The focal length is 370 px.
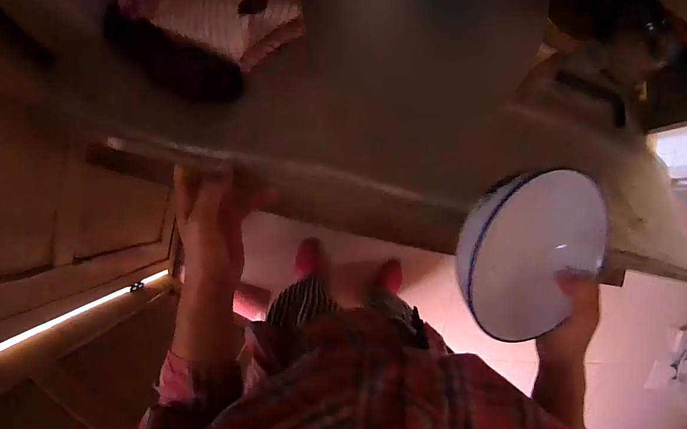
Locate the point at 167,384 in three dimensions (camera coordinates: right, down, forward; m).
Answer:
(-0.181, 0.171, 0.309)

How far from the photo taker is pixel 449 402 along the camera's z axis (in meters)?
0.264

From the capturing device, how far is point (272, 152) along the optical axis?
356 mm

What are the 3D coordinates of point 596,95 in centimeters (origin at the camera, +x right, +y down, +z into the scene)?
(40.9, -19.5, 46.9)

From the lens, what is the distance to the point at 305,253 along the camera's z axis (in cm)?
129.3

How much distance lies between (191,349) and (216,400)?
6.4 cm

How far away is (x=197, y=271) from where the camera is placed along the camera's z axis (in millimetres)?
295

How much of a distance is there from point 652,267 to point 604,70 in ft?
1.114

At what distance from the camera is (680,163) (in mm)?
1259

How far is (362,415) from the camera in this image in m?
0.251

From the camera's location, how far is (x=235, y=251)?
0.327 metres

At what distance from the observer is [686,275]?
1.092 ft

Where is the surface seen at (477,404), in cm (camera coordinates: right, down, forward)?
(10.9, 16.3, 26.4)

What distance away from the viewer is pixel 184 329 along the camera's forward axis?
30.7 cm
